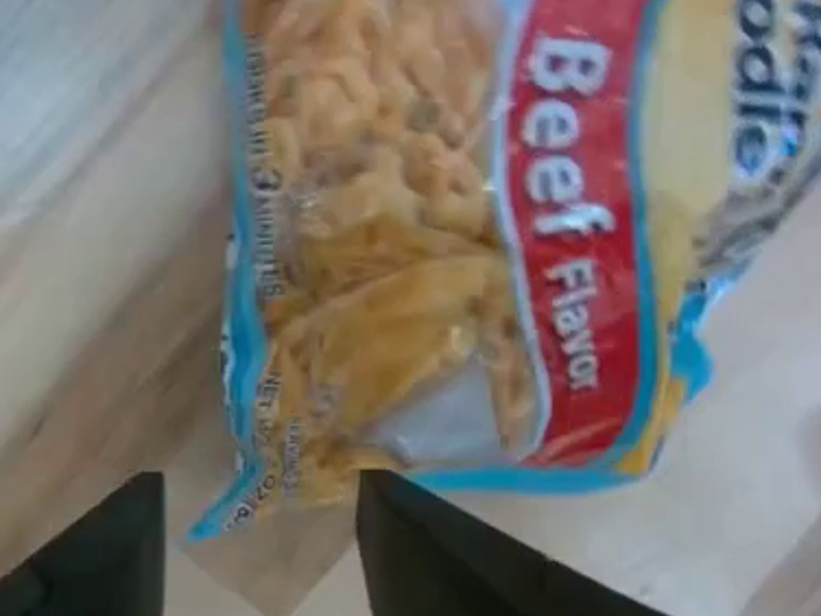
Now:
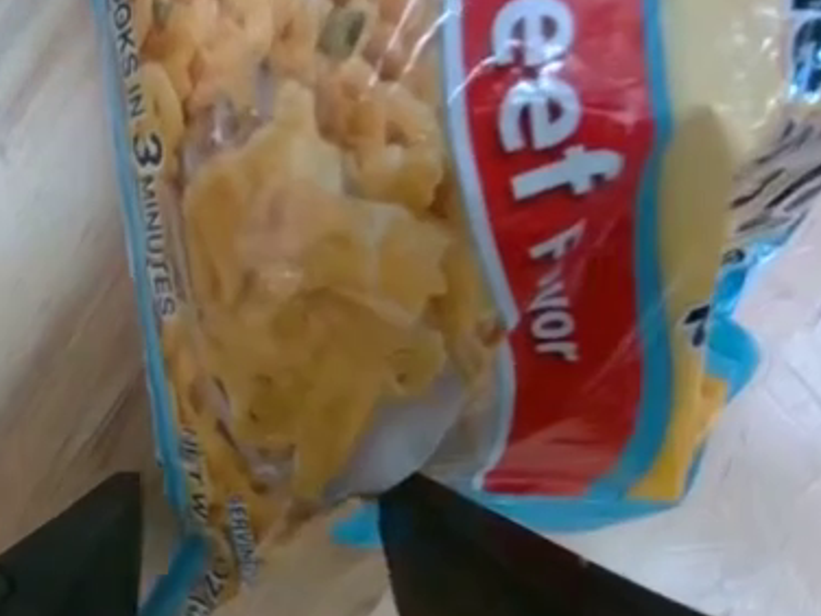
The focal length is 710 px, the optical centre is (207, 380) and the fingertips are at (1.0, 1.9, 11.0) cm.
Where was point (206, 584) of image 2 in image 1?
[256, 493]
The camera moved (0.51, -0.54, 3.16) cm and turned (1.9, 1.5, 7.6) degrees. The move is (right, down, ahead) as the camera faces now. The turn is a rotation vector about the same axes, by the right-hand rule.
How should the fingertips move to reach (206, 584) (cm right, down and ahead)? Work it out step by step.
In image 1: (256, 493)
Lens distortion: small
With the camera's turn undone = (256, 493) rotated by (-1.9, -1.5, -7.6) degrees = (254, 511)
Disparity in y = 511 - 584 = -73 px
Pixels from centre = 511 - 380 = 131 px
Depth = (focal length · move down - pixels from centre · move ahead) / disparity = (710 · (-0.54) - 131 · 3.16) / (-73) = (-383.4 - 413.96) / (-73) = -797.36 / (-73) = 10.9 cm
Right of the camera = (x - centre x) · depth / focal length = (206 - 207) · 10.9 / 710 = 0.0 cm
Down from the camera = (y - centre y) · depth / focal length = (584 - 380) · 10.9 / 710 = 3.1 cm
Offset = (right, down, depth) - fingertips = (0.0, 3.1, 10.9) - (1.0, 1.9, 11.0) = (-1.0, 1.2, -0.1) cm
Is that point where the fingertips would close? maybe
